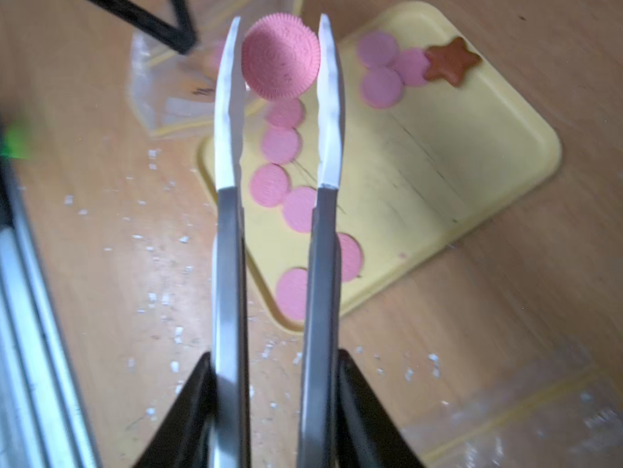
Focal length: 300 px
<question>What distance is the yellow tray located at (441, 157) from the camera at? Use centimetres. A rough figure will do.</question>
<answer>Somewhere near 30 centimetres.</answer>
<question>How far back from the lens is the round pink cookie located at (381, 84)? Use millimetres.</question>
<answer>About 324 millimetres.</answer>
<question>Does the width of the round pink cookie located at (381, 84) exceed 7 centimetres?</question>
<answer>no</answer>
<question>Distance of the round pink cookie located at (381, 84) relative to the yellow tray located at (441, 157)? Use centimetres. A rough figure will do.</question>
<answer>9 centimetres or so.</answer>
